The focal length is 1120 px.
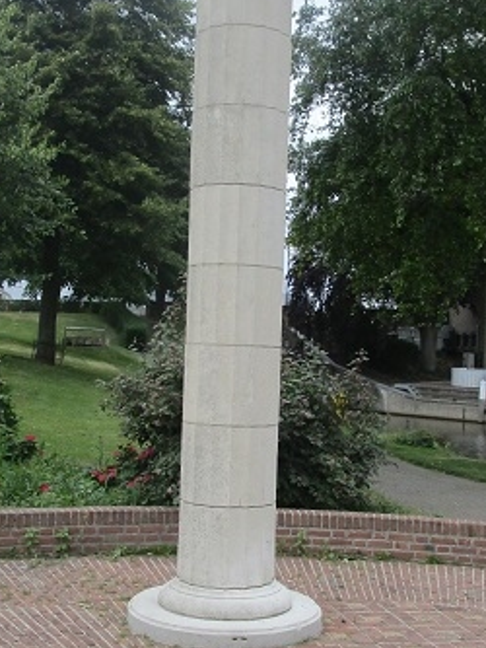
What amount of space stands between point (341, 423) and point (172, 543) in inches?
93.1

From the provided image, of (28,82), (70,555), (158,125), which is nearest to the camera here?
(70,555)

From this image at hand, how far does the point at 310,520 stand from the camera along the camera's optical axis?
29.7 ft

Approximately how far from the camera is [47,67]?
28.9m

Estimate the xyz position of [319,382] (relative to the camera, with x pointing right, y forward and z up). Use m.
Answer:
(0.72, 10.63, -0.54)

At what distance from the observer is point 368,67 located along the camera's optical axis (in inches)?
820

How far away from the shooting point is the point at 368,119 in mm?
21329

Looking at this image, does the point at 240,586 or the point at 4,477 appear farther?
the point at 4,477

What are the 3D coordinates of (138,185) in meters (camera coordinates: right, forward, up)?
(-2.89, 30.73, 3.83)

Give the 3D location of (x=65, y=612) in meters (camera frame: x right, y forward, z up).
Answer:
(-1.11, 7.06, -1.78)

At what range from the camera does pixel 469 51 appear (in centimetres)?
1931

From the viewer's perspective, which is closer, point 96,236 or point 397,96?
point 397,96

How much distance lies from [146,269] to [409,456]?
13127 millimetres

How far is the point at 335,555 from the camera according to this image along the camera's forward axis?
29.3ft

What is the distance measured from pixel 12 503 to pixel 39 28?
23.2m

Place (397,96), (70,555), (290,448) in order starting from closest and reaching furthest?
(70,555) → (290,448) → (397,96)

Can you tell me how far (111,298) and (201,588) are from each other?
26.7 meters

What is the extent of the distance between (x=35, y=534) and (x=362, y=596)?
8.21 feet

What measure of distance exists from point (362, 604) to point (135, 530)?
2091mm

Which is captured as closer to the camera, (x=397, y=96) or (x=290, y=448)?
(x=290, y=448)

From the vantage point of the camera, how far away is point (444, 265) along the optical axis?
22.0m

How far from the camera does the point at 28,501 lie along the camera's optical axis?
370 inches

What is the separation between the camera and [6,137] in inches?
956
